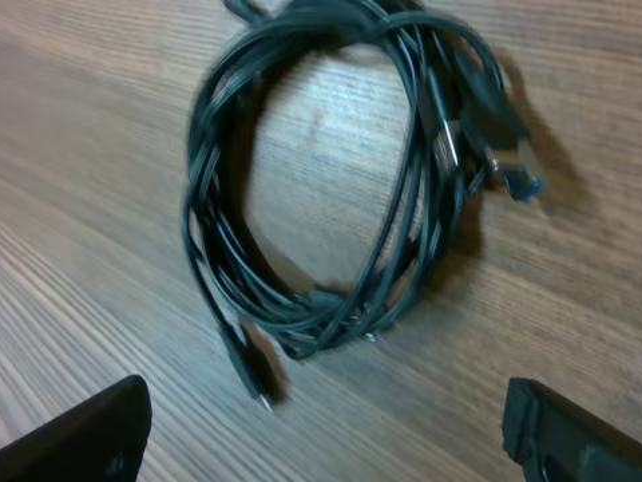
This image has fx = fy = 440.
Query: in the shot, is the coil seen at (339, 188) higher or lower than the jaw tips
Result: In the shot, the coil seen at (339, 188) appears higher than the jaw tips.
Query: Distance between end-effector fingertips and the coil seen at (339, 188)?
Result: My estimate: 8.9 centimeters.
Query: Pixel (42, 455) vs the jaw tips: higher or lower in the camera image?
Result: Pixel (42, 455) is lower in the camera image.
